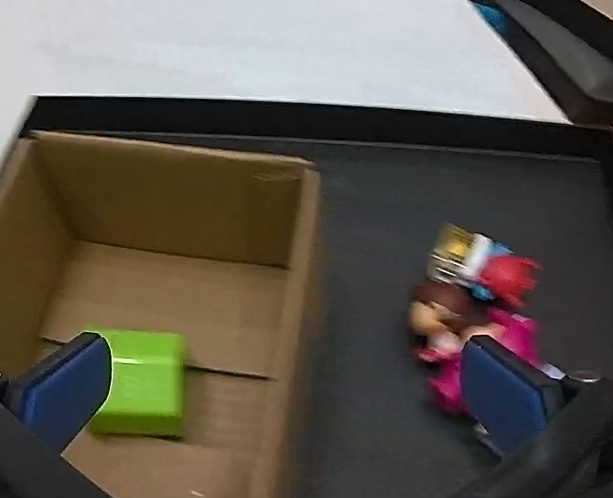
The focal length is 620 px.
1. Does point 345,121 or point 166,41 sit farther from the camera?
point 166,41
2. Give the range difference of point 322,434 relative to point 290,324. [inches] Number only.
2.8
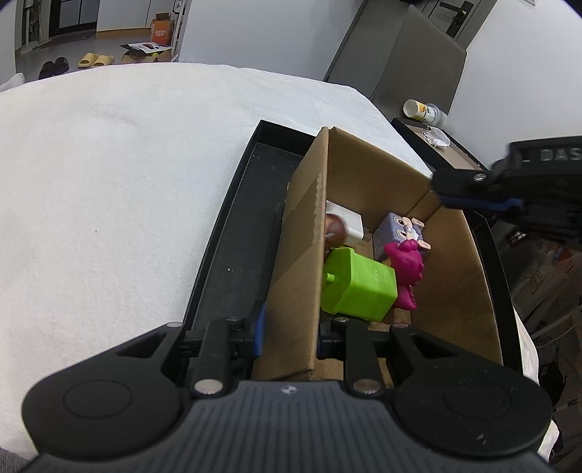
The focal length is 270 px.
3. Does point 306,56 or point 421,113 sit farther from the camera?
point 306,56
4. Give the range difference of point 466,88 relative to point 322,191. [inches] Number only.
23.2
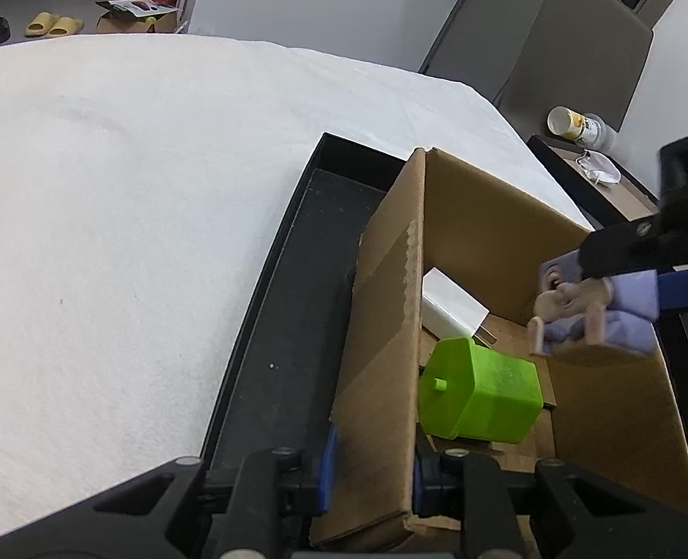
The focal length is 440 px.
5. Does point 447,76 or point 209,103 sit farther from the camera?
point 447,76
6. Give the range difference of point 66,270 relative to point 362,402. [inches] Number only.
2.6
